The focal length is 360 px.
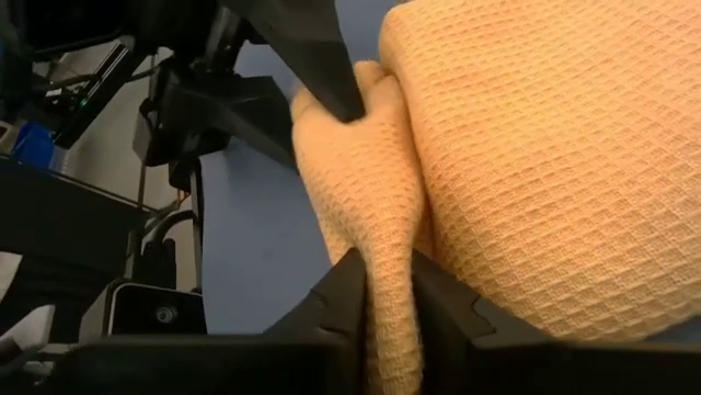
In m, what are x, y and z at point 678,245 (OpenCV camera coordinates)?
(0.081, 0.011, 0.087)

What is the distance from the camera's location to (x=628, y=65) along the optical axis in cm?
10.6

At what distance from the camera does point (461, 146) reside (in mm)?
109

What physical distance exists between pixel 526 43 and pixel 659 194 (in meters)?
0.06

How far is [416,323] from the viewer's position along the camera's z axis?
83 millimetres

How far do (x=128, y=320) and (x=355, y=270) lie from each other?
4.33 inches

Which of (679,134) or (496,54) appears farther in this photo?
(496,54)

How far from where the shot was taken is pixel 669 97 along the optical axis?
97 mm

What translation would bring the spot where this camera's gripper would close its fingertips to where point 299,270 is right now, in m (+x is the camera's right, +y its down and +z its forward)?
(-0.033, 0.012, 0.042)

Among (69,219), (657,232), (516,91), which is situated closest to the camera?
(657,232)

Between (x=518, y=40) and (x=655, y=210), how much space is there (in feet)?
0.23

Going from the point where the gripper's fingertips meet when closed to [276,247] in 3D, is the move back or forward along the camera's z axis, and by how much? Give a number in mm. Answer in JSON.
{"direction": "forward", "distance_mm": 55}

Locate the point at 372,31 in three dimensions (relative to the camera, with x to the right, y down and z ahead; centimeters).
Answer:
(1.1, -8.6, 18.2)

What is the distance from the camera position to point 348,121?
0.12m

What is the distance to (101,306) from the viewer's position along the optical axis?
142mm

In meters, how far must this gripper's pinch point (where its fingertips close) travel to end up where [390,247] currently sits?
0.02

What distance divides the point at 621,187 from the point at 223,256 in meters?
0.17

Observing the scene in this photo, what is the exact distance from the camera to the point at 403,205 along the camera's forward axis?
100 millimetres

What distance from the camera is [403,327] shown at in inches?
3.27

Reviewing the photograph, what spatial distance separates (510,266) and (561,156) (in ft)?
0.12

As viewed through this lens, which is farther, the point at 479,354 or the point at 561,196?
the point at 561,196

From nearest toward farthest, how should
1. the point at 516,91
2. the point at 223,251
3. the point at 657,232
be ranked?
the point at 657,232, the point at 516,91, the point at 223,251

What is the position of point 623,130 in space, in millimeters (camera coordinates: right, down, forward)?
(77, -19, 100)

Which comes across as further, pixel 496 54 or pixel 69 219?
pixel 69 219

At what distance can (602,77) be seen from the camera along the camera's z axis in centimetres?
10.9

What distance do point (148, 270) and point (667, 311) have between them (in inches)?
7.80

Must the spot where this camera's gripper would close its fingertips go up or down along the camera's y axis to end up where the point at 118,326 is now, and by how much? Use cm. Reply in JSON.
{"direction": "down", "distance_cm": 3.1}
